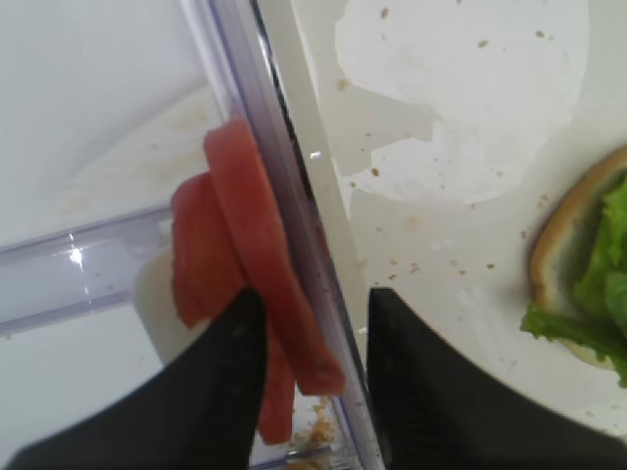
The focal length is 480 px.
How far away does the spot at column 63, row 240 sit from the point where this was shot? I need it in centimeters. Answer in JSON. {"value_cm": 17.9}
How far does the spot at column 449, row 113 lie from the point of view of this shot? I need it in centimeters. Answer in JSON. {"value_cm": 16.4}
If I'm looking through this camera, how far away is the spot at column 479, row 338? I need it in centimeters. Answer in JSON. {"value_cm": 20.1}
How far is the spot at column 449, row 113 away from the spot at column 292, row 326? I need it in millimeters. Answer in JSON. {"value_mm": 94}
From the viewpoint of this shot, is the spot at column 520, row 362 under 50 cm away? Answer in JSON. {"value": true}
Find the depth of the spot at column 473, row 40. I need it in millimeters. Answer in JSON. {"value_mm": 155}
